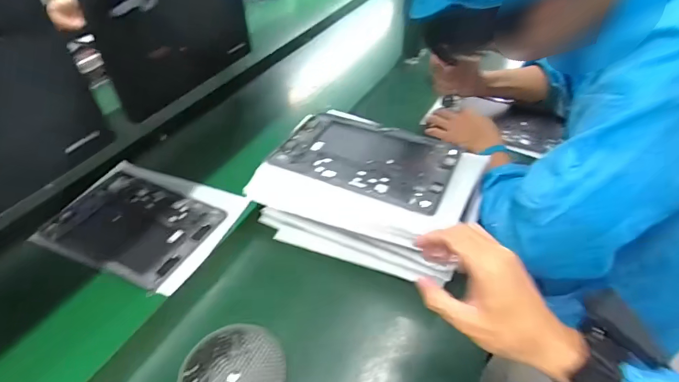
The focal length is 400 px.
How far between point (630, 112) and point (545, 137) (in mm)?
321

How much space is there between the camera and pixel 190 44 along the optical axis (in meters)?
0.78

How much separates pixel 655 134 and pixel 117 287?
66.4 cm

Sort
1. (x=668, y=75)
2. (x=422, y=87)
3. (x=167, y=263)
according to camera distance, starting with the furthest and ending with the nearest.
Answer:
1. (x=422, y=87)
2. (x=167, y=263)
3. (x=668, y=75)

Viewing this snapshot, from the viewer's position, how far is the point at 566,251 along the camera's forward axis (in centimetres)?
48.8

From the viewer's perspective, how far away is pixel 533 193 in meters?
0.47

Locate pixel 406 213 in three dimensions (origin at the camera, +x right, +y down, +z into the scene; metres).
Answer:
(0.087, 0.029, 0.517)

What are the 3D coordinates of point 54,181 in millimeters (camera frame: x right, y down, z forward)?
(-469, -16, 656)

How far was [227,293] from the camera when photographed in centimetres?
53.1

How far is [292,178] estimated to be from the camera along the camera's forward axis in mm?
569

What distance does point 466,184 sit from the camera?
54.1 cm

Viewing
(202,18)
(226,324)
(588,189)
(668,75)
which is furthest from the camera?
(202,18)

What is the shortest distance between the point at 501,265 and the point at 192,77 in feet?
2.40

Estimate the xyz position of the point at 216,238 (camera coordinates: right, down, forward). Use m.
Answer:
(-0.188, 0.072, 0.606)

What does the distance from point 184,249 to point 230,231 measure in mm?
71

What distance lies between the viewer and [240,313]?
51.1cm

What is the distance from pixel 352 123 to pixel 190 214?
30.6 cm

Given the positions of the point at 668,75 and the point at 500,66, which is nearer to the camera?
the point at 668,75

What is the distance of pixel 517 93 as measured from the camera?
32.52 inches

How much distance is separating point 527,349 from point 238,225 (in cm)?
43.3

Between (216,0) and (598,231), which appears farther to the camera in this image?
(216,0)

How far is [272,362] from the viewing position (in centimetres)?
45.4

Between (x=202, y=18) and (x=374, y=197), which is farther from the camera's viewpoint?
(x=202, y=18)
